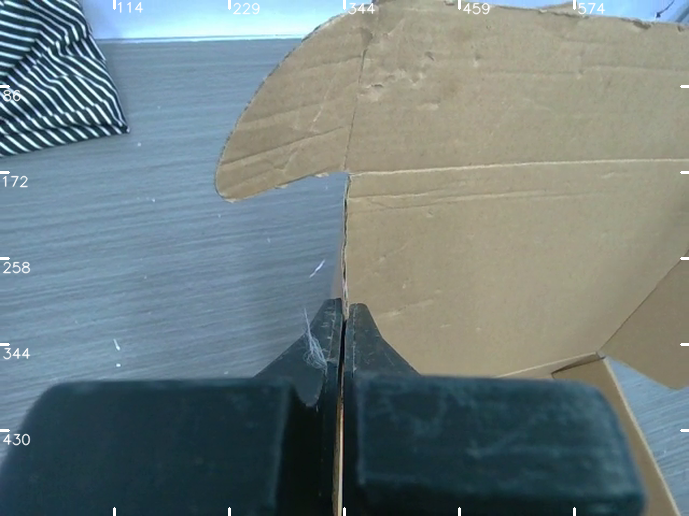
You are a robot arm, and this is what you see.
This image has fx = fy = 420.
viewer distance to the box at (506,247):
20.6 centimetres
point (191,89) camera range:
48.0 centimetres
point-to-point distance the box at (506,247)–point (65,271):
36.5 centimetres
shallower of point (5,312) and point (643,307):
Point (643,307)
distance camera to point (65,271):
36.8 centimetres
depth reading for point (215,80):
49.2 centimetres
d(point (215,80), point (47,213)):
23.4 centimetres
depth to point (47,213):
38.8 centimetres
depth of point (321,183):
45.4 centimetres
